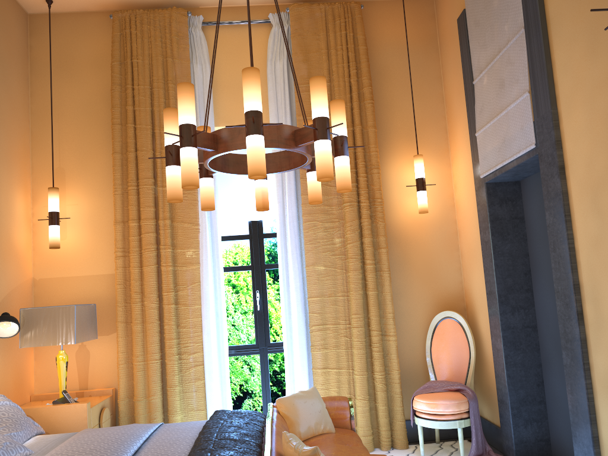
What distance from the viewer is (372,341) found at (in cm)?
461

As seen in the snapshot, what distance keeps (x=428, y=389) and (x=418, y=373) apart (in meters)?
0.44

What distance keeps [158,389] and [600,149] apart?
3.70 meters

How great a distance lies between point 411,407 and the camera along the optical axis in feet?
14.3

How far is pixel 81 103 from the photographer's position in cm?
490

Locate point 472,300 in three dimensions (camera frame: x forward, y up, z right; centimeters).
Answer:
(470, -55, 151)

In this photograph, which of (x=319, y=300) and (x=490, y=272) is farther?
(x=319, y=300)

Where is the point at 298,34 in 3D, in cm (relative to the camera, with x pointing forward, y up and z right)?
(491, 191, -5)

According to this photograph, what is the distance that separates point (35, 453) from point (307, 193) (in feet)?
9.37

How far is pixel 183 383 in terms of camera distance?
4538 millimetres

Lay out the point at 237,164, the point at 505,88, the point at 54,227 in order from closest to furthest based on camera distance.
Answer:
the point at 237,164 → the point at 505,88 → the point at 54,227

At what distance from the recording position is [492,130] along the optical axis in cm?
394

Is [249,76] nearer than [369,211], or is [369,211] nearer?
[249,76]

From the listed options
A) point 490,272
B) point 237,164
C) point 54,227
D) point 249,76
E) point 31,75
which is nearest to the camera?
point 249,76

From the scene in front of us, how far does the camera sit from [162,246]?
4.59 meters

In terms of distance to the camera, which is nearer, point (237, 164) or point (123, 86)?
point (237, 164)

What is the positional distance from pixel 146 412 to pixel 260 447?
189 cm

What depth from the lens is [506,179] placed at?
4.10 meters

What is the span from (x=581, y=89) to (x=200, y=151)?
2139mm

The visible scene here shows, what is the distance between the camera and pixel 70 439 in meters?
3.24

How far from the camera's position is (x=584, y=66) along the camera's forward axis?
2856mm

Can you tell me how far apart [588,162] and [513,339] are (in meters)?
1.68

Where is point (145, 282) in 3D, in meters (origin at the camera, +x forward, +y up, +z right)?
(4.54, -0.37, -1.36)
